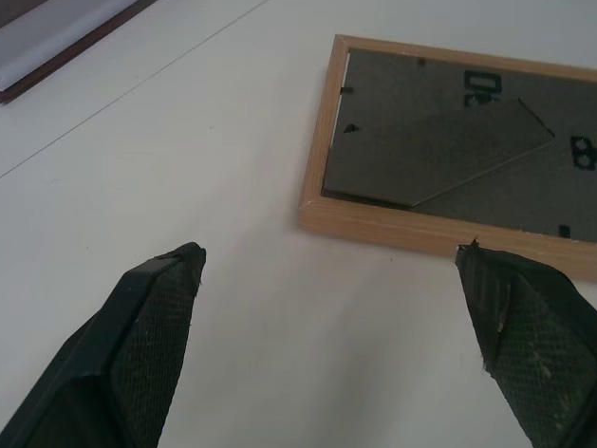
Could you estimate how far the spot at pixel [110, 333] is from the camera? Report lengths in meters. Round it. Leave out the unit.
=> 0.06
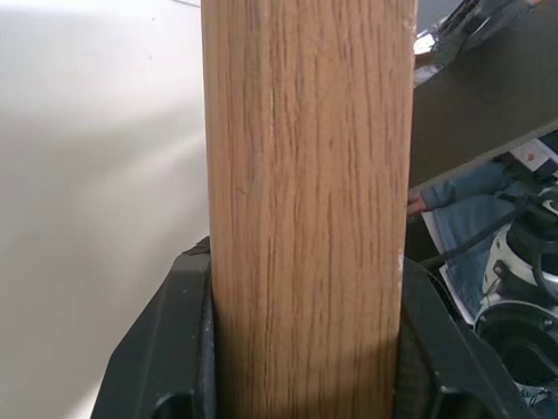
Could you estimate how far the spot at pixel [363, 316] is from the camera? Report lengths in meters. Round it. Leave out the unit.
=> 0.07
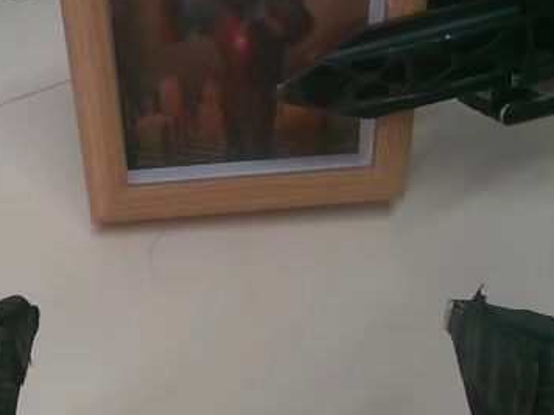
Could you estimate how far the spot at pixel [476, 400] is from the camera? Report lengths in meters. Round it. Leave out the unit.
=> 0.10
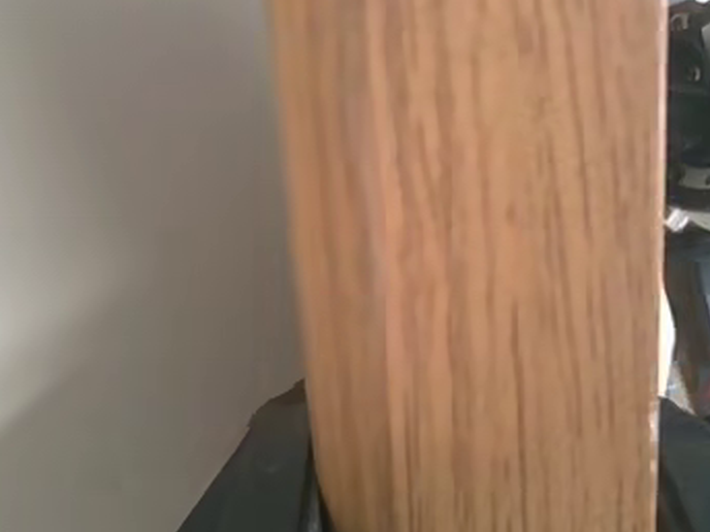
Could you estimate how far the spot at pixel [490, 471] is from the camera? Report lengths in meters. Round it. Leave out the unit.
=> 0.06
